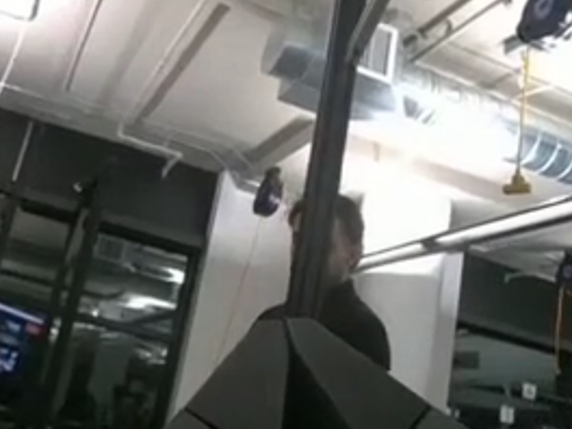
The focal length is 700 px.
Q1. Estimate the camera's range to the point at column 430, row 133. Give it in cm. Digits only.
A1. 325

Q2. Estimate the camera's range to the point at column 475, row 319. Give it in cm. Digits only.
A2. 515

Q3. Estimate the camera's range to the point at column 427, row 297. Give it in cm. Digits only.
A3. 479

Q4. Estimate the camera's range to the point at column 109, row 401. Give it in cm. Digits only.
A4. 445

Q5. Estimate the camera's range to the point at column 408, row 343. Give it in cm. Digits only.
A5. 468

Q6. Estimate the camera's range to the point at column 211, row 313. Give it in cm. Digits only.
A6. 465

